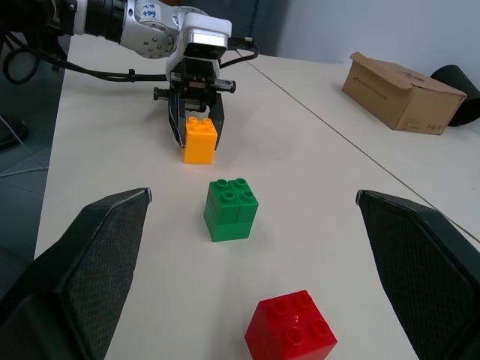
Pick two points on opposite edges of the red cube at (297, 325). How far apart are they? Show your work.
Actual size ≈ 4.3 cm
Opposite edges: (249, 325), (328, 325)
Size in pixels = 328 - 249 = 79 px
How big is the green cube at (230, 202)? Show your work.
Actual size ≈ 4.7 cm
Opposite edges: (229, 180), (233, 239)
Size in pixels = √((233 - 229)² + (239 - 180)²) = 59 px
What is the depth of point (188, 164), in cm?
31.2
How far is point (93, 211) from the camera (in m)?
0.073
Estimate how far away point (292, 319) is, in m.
0.150
